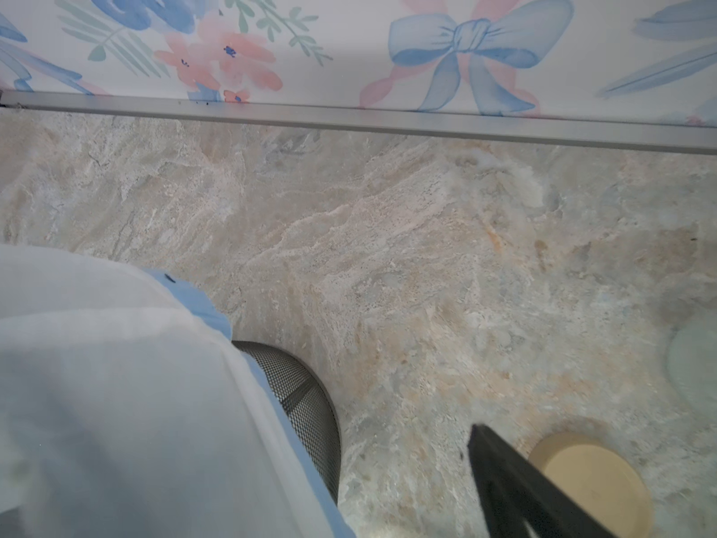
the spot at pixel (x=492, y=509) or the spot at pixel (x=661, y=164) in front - The spot at pixel (x=492, y=509).
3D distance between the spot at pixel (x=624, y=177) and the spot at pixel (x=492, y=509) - 365 millimeters.
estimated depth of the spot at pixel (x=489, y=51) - 293 millimeters.
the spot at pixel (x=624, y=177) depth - 331 millimeters.
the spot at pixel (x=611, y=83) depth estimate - 313 millimeters.
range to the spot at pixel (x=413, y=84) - 335 millimeters.
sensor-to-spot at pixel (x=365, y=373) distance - 307 millimeters.
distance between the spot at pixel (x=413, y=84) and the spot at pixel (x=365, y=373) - 291 millimeters.
